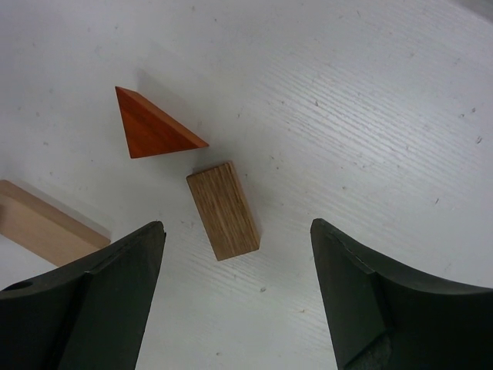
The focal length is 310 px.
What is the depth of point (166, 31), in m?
0.188
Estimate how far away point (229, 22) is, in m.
0.185
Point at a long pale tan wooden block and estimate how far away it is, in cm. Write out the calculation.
Position in the image: (31, 223)
Edges: (32, 252), (56, 209)
Span in the image = √((56 - 32)² + (252 - 209)²) = 49 px
Real span ≈ 3.3 cm
Distance from the camera = focal length · real span / span in the image = 310 · 3.3 / 49 = 20.9 cm
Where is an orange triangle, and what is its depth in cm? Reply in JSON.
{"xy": [152, 132], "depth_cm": 17.2}
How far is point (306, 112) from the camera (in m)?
0.190
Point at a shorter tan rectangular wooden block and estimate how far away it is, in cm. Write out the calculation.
Position in the image: (216, 190)
Edges: (208, 169), (240, 253)
Span in the image = √((240 - 208)² + (253 - 169)²) = 90 px
Real span ≈ 5.8 cm
Distance from the camera = focal length · real span / span in the image = 310 · 5.8 / 90 = 20.0 cm
